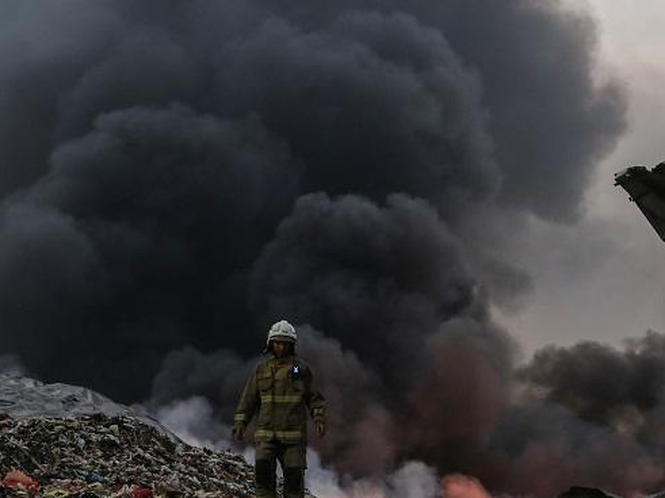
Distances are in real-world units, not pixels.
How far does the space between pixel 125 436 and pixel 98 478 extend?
335 cm

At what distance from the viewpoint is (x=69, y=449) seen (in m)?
13.6

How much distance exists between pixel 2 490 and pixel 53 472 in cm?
330

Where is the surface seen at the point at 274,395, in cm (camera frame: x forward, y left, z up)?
(866, 59, -147)

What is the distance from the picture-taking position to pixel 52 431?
46.5ft

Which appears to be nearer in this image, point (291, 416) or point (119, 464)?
point (291, 416)

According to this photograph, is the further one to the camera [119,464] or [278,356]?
[119,464]

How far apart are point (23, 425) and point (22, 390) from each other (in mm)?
4117

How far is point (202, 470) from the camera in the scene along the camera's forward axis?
1472 cm

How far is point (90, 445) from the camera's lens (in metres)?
14.1

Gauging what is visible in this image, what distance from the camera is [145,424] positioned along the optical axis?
1645cm

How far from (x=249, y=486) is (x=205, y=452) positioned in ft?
5.58

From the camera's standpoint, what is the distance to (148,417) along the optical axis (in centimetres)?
1763

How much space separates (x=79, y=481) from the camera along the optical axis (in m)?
11.6

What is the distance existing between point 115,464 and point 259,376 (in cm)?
561

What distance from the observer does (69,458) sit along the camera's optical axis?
43.1ft

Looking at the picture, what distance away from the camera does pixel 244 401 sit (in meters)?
8.86

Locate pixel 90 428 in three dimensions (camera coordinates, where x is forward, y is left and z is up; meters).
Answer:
(14.98, 4.27, -3.17)

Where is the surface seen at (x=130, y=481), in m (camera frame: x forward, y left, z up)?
(12.22, 2.89, -3.33)

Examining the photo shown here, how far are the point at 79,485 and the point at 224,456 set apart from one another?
6.14 metres

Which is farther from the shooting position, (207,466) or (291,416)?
(207,466)
